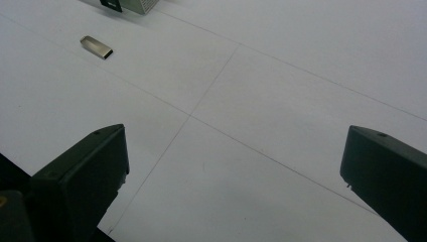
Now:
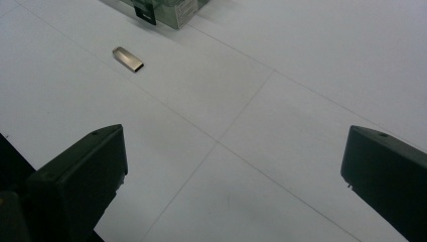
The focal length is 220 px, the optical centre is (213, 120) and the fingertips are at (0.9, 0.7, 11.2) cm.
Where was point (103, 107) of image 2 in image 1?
[75, 95]
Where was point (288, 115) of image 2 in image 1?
[256, 84]
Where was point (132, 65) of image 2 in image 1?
[101, 52]
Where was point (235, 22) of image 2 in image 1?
[199, 3]
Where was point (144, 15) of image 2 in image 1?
[109, 3]
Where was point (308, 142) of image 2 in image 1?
[276, 106]
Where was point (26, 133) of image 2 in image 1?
out of view
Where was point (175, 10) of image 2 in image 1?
out of view
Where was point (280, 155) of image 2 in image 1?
[250, 121]
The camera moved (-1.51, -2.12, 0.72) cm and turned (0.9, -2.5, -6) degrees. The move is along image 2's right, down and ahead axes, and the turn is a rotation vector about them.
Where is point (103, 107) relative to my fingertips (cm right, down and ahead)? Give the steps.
In image 1: (75, 95)
Lens distortion: small
Without the rotation = (75, 95) rotated by (-0.9, 2.5, 6) degrees = (91, 86)
Parallax in y = 86 - 107 = -21 px
Pixels from centre = 86 - 120 = -34 px
Depth = (focal length * move down - pixels from centre * move ahead) / parallax = (220 * (-2.12) - (-34) * 0.72) / (-21) = (-466.4 - (-24.48)) / (-21) = -441.92 / (-21) = 21.0 cm
Right of the camera = (x - centre x) * depth / focal length = (103 - 213) * 21.0 / 220 = -10.5 cm
Down from the camera = (y - centre y) * depth / focal length = (107 - 120) * 21.0 / 220 = -1.2 cm
From the fingertips = (right, down, depth) - fingertips = (-10.5, -1.2, 21.0) - (0.9, 0.7, 11.2) = (-11.4, -1.9, 9.8) cm
Between the fingers? no
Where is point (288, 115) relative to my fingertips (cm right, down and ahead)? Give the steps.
In image 1: (256, 84)
Lens distortion: small
Without the rotation = (256, 84) rotated by (-0.9, 2.5, 6) degrees = (269, 92)
Parallax in y = 92 - 115 = -23 px
Pixels from centre = 92 - 120 = -28 px
Depth = (focal length * move down - pixels from centre * move ahead) / parallax = (220 * (-2.12) - (-28) * 0.72) / (-23) = (-466.4 - (-20.16)) / (-23) = -446.24 / (-23) = 19.4 cm
Right of the camera = (x - centre x) * depth / focal length = (288 - 213) * 19.4 / 220 = 6.6 cm
Down from the camera = (y - centre y) * depth / focal length = (115 - 120) * 19.4 / 220 = -0.4 cm
From the fingertips = (right, down, depth) - fingertips = (6.6, -0.4, 19.4) - (0.9, 0.7, 11.2) = (5.7, -1.1, 8.2) cm
Between the fingers? no
